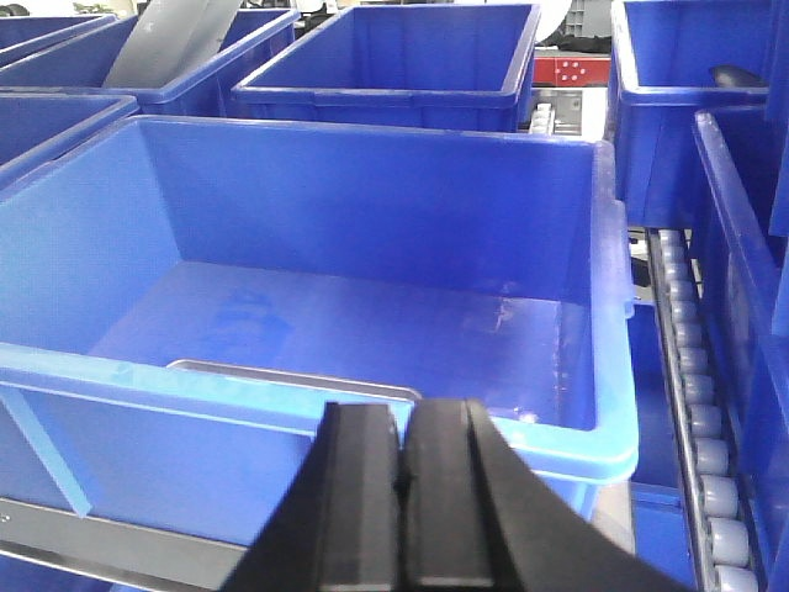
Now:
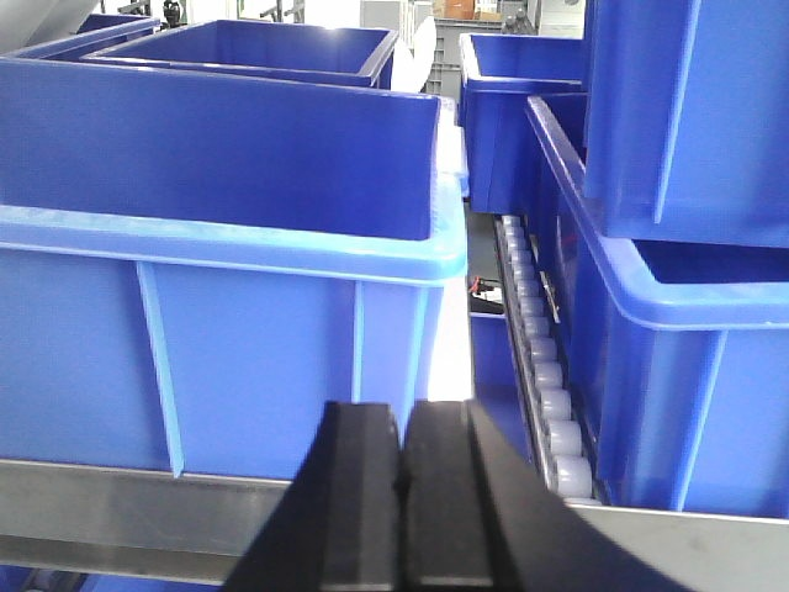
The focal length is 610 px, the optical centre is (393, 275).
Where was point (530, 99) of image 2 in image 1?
[699, 116]
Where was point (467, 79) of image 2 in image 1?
[622, 89]
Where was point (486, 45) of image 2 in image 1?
[642, 15]
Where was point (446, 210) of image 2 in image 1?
[613, 370]
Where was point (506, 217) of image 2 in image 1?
[663, 232]
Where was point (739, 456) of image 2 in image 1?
out of view
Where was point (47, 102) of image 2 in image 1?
[209, 158]
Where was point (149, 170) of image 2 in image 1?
[301, 218]
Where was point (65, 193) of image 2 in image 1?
[228, 236]
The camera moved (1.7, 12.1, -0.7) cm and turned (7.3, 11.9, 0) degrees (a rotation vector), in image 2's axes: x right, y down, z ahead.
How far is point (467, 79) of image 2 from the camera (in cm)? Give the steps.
In image 1: (622, 89)
Lens distortion: small
With the camera's turn undone = (622, 89) rotated by (-7.3, -11.9, 0) degrees = (482, 179)
Shift in y = 179 − 79 = 100 px
Pixels from centre = 179 − 275 = -96 px
Depth = (focal length × move down − pixels from centre × move ahead) ÷ shift = (610 × 12.1 − (-96) × (-0.7)) ÷ 100 = (7381 − 67.2) ÷ 100 = 7313.8 ÷ 100 = 73.1 cm
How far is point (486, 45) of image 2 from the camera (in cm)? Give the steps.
In image 1: (642, 15)
Lens distortion: small
With the camera's turn undone = (642, 15) rotated by (-7.3, -11.9, 0) degrees = (497, 115)
Shift in y = 115 − 45 = 70 px
Pixels from centre = 115 − 275 = -160 px
Depth = (focal length × move down − pixels from centre × move ahead) ÷ shift = (610 × 12.1 − (-160) × (-0.7)) ÷ 70 = (7381 − 112) ÷ 70 = 7269 ÷ 70 = 103.8 cm
